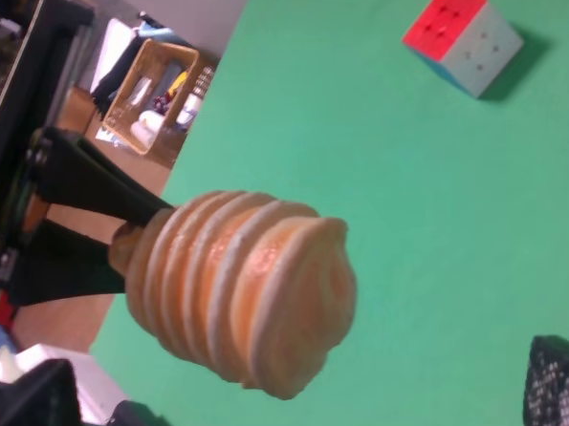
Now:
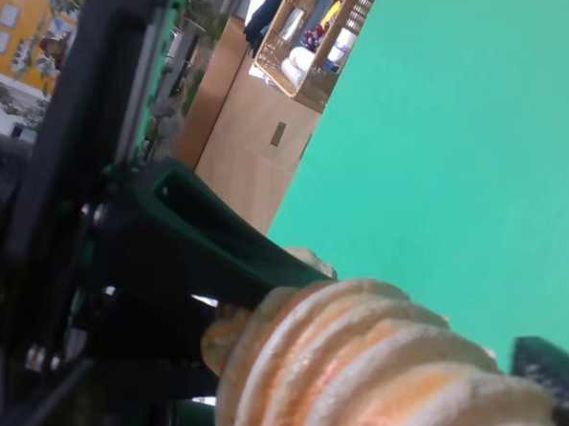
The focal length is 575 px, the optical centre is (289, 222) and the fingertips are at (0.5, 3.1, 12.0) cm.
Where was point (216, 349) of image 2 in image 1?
[121, 253]
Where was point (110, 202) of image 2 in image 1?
[47, 146]
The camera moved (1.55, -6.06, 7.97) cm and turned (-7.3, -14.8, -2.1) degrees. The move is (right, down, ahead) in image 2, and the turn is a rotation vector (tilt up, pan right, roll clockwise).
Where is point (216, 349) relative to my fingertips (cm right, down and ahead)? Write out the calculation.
Match in image 1: (121, 253)
Lens distortion: small
Corrected for the turn = (121, 253) rotated by (7.3, 14.8, 2.1) degrees = (274, 176)
Parallax in y = 176 - 349 = -173 px
Pixels from centre = 176 - 222 = -46 px
Depth = (focal length * move down - pixels from centre * move ahead) / parallax = (575 * (-6.06) - (-46) * 7.97) / (-173) = (-3484.5 - (-366.62)) / (-173) = -3117.88 / (-173) = 18.0 cm
Right of the camera = (x - centre x) * depth / focal length = (216 - 289) * 18.0 / 575 = -2.3 cm
Down from the camera = (y - centre y) * depth / focal length = (349 - 222) * 18.0 / 575 = 4.0 cm
Offset = (right, down, depth) - fingertips = (-2.3, 4.0, 18.0) - (0.5, 3.1, 12.0) = (-2.8, 0.9, 6.0) cm
Between the fingers? no
